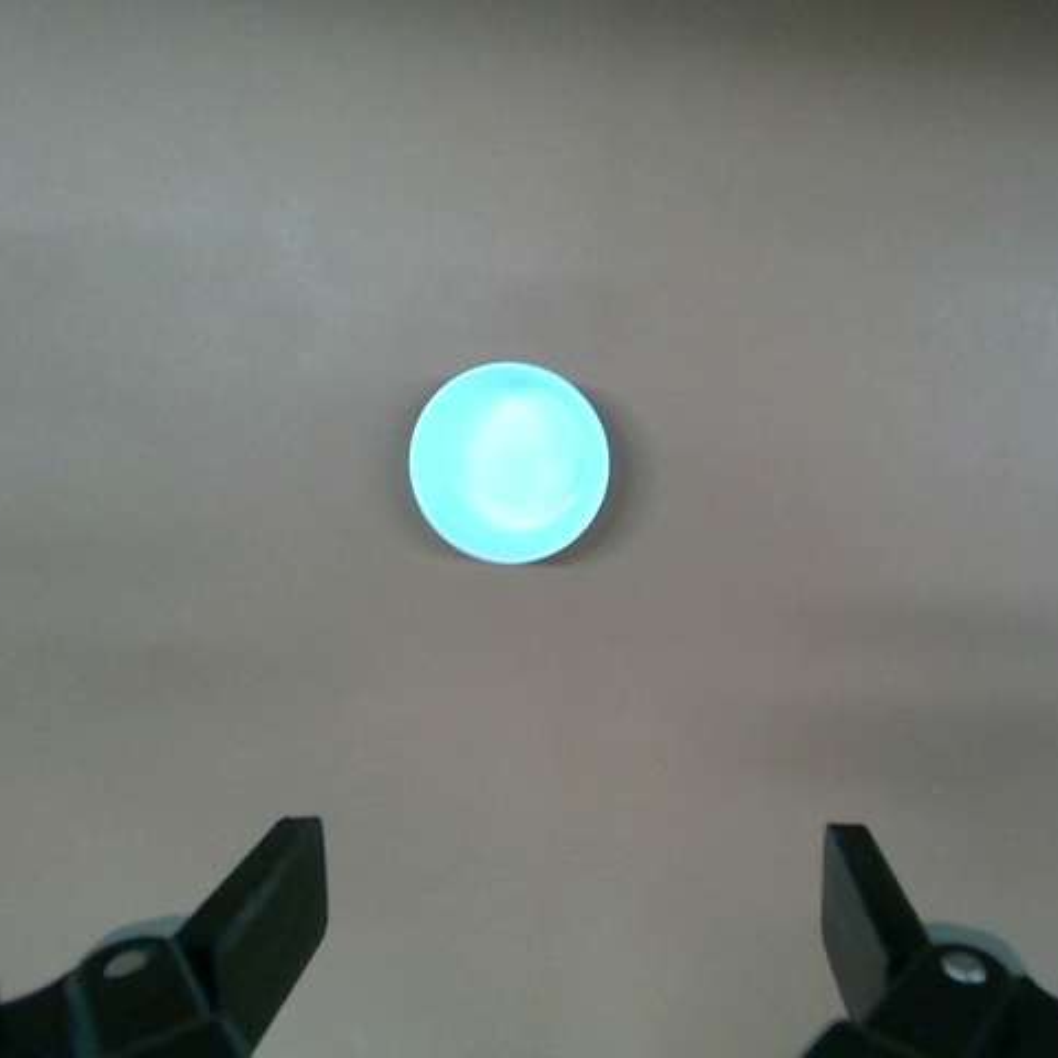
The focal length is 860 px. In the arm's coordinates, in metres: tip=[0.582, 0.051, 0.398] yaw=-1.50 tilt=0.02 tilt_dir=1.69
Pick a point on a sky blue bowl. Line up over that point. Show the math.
Sky blue bowl: pixel (508, 457)
Where the gripper would land: (627, 552)
Gap right in the image ~ -0.076 m
Gap up in the image ~ 0.064 m
Image right, in the arm's axes = (cos(yaw), sin(yaw)) = (cos(-1.50), sin(-1.50)) = (0.071, -0.997)
Image up, in the arm's axes = (-sin(yaw), cos(yaw)) = (0.997, 0.071)
Move = gap right * image right + gap up * image up = -0.076 * (0.071, -0.997) + 0.064 * (0.997, 0.071) = (0.058, 0.080) m
Target = tip + move = (0.582, 0.051) + (0.058, 0.080) = (0.640, 0.131) m
Length of the move = sqrt(0.058**2 + 0.080**2) = 0.099 m
Lined up before the move (within 0.02 m)? 0.099 >= 0.02, so no
